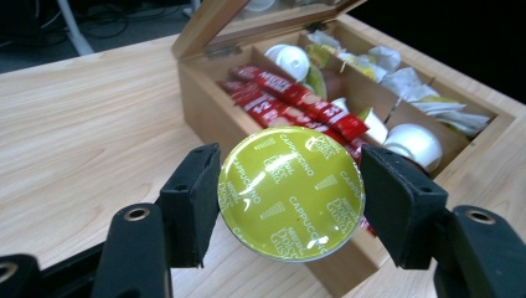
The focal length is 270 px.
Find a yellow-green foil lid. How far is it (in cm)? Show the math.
Pixel: (290, 185)
Edge pixels: (218, 194), (364, 194)
Span in pixels = 364 - 218 = 146 px
True span: about 4.7 cm
Depth = focal length * true span / span in pixels = 270 * 4.7 / 146 = 8.7 cm
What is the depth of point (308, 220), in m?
0.081
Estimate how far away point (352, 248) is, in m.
0.155
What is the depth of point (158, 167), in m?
0.257
